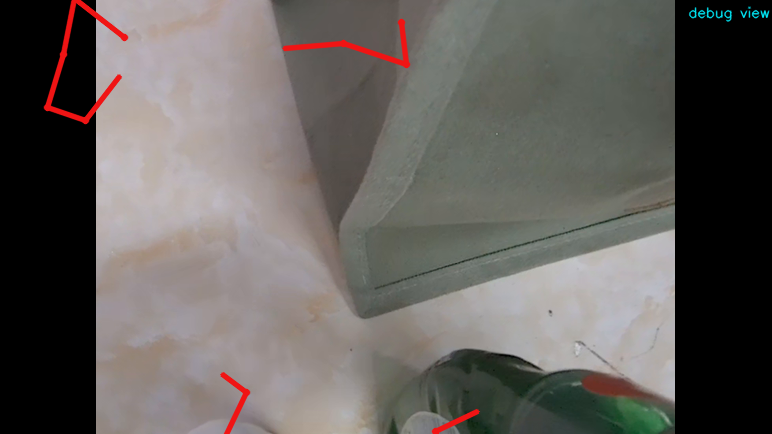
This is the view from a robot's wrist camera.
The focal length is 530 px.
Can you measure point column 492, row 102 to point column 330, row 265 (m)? 0.177
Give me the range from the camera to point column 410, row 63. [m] 0.109
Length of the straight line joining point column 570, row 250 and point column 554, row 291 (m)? 0.025
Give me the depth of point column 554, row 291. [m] 0.304
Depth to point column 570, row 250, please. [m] 0.312
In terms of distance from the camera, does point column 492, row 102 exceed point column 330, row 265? No
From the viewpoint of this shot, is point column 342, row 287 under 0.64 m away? Yes
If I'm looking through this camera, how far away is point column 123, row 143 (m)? 0.293
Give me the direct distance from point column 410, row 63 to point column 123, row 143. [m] 0.244
